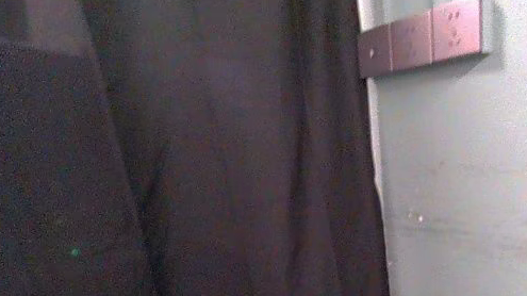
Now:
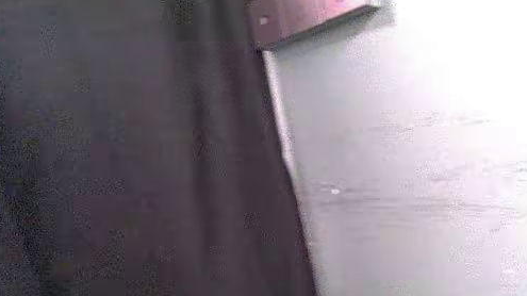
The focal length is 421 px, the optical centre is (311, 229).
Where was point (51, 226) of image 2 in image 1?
[166, 225]
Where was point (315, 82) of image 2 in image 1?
[415, 114]
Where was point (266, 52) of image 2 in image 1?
[369, 81]
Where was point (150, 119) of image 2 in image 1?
[259, 136]
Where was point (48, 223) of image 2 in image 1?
[164, 222]
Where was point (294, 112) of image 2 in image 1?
[389, 139]
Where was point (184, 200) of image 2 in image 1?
[279, 211]
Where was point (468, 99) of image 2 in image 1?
out of view
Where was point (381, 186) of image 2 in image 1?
[469, 221]
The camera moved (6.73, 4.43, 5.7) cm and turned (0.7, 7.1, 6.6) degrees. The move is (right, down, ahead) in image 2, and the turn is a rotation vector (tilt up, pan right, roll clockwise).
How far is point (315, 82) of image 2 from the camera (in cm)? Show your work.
Same point in image 1: (415, 114)
Lens distortion: small
Without the rotation = (415, 114) rotated by (-0.7, -7.1, -6.6) degrees = (348, 114)
Parallax in x = 348 - 315 = 33 px
Pixels from centre = 348 - 311 = 37 px
Depth = (focal length * move right - pixels from centre * move ahead) / parallax = (421 * 6.73 - 37 * 5.7) / 33 = (2833.33 - 210.9) / 33 = 2622.43 / 33 = 79.5 cm
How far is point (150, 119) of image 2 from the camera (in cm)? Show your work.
Same point in image 1: (259, 136)
Lens distortion: small
Without the rotation = (259, 136) rotated by (-0.7, -7.1, -6.6) degrees = (195, 149)
Parallax in x = 195 - 150 = 45 px
Pixels from centre = 195 - 311 = -116 px
Depth = (focal length * move right - pixels from centre * move ahead) / parallax = (421 * 6.73 - (-116) * 5.7) / 45 = (2833.33 - (-661.2)) / 45 = 3494.53 / 45 = 77.7 cm
